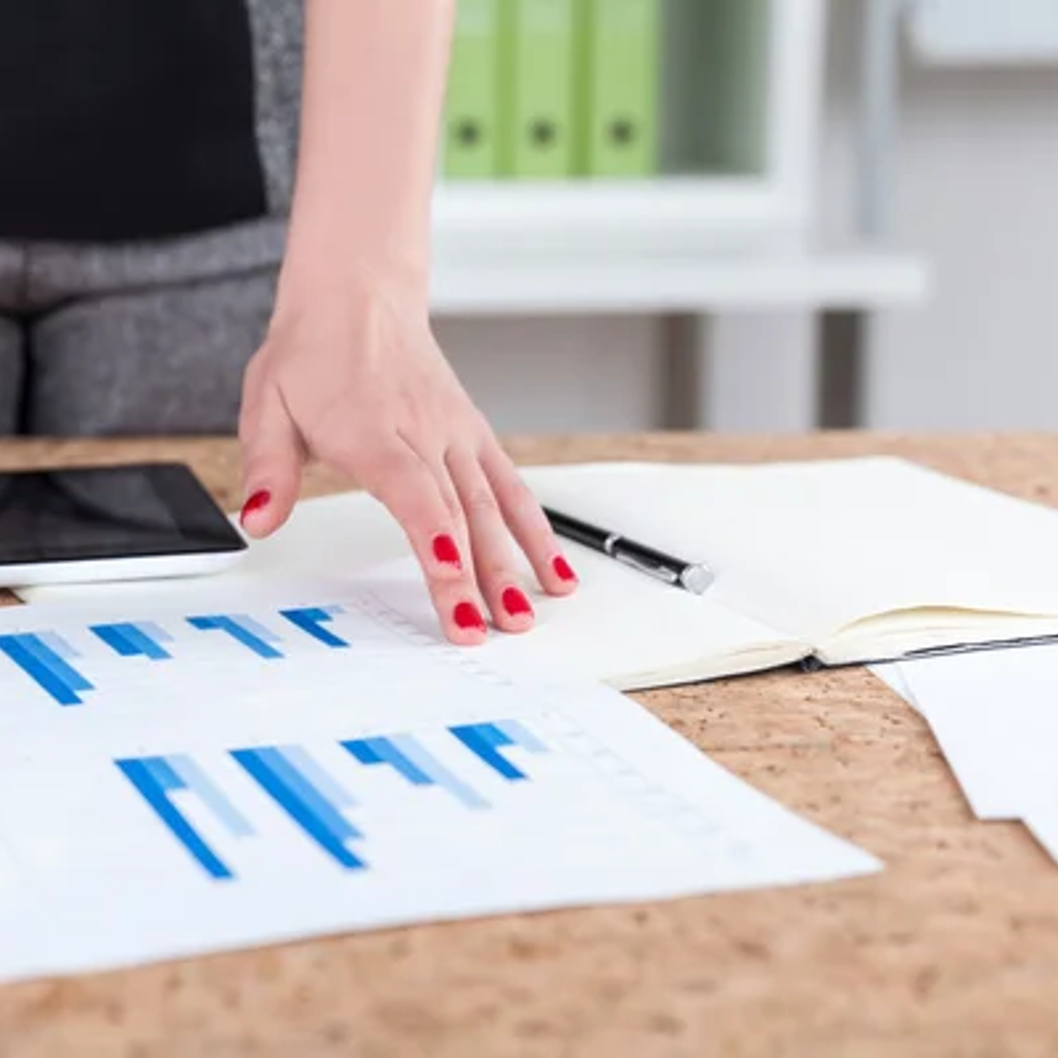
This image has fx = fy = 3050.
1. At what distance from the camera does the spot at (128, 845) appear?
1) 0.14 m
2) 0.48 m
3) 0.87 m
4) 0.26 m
3) 0.87 m
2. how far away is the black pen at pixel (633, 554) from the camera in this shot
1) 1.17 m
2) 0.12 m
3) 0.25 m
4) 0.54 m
1) 1.17 m
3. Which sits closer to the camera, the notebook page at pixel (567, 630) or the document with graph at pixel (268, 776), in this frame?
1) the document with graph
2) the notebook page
1) the document with graph
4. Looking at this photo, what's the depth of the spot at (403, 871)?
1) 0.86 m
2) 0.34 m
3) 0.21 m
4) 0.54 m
1) 0.86 m
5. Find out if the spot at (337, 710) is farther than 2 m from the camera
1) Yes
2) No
2) No
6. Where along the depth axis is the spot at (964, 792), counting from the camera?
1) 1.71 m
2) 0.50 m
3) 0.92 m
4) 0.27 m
3) 0.92 m
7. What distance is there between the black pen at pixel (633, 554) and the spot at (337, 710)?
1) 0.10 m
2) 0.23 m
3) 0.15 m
2) 0.23 m
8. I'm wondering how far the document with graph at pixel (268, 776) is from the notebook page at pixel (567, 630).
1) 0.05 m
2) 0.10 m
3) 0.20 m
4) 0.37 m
3) 0.20 m
